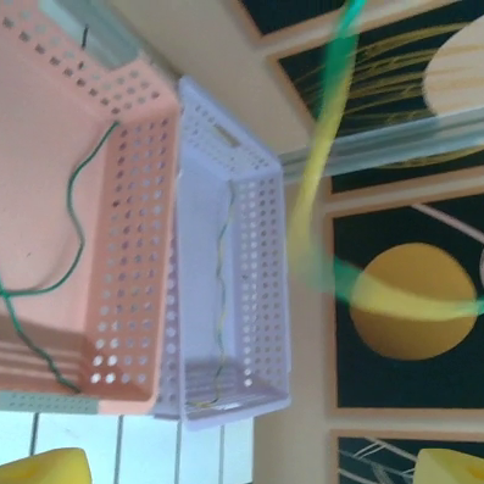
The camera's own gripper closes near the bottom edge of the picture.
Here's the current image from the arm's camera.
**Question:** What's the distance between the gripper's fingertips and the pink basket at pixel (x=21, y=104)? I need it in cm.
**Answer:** 39.3cm

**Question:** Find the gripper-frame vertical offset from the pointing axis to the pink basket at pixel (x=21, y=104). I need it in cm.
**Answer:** 3.9cm up

